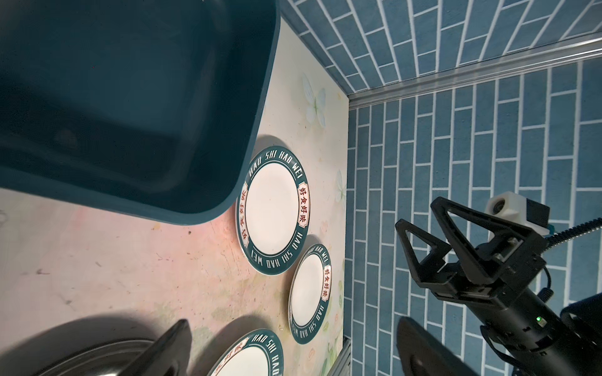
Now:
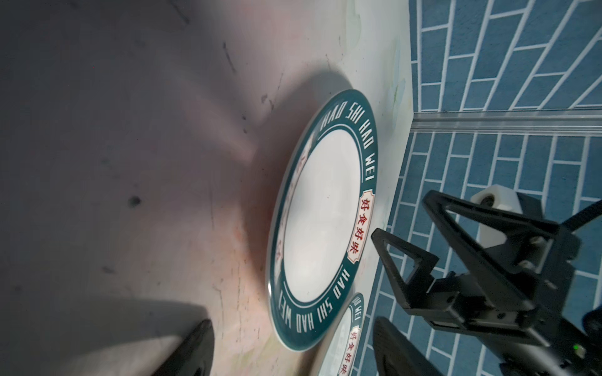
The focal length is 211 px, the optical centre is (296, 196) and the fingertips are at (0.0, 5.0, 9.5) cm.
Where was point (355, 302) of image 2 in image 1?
[319, 250]
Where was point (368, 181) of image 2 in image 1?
[299, 178]
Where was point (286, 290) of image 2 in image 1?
[256, 249]
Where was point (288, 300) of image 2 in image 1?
[258, 253]
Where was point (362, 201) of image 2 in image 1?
[300, 190]
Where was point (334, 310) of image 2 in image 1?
[294, 255]
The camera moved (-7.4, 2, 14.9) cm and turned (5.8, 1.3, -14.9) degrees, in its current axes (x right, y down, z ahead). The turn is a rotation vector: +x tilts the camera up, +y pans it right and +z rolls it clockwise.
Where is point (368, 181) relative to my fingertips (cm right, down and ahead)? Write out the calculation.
In image 1: (299, 178)
Lens distortion: small
Corrected for the turn = (299, 178) rotated by (-5.8, -1.3, 14.9) degrees = (296, 200)
Shift in x = 296 - 368 = -72 px
Pixels from centre = 296 - 296 = 0 px
Depth = (focal length * move right - pixels from centre * move ahead) / shift = (211 * (-7.4) - 0 * 14.9) / (-72) = (-1561.4 - 0) / (-72) = -1561.4 / (-72) = 21.7 cm
Right of the camera = (x - centre x) * depth / focal length = (368 - 296) * 21.7 / 211 = 7.4 cm
Down from the camera = (y - centre y) * depth / focal length = (181 - 196) * 21.7 / 211 = -1.5 cm
Offset = (right, down, depth) - fingertips = (7.4, -1.5, 21.7) - (0.0, 5.0, 9.5) = (7.4, -6.5, 12.2) cm
If I closed now, would that point be between the fingertips? no
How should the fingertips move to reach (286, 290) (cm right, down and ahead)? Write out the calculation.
In image 1: (256, 249)
Lens distortion: small
Corrected for the turn = (256, 249) rotated by (-5.8, -1.3, 14.9) degrees = (234, 259)
Shift in x = 234 - 286 = -52 px
Pixels from centre = 234 - 296 = -62 px
Depth = (focal length * move right - pixels from centre * move ahead) / shift = (211 * (-7.4) - (-62) * 14.9) / (-52) = (-1561.4 - (-923.8)) / (-52) = -637.6 / (-52) = 12.3 cm
Right of the camera: about -0.5 cm
Down from the camera: about 5.1 cm
Offset = (right, down, depth) - fingertips = (-0.5, 5.1, 12.3) - (0.0, 5.0, 9.5) = (-0.5, 0.1, 2.8) cm
If I closed now, would that point be between the fingertips? no
